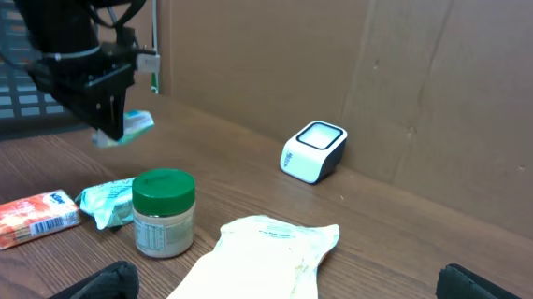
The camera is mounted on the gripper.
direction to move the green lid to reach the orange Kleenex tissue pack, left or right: left
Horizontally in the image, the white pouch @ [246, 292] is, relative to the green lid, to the right.
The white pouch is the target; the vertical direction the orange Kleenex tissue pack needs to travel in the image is down.
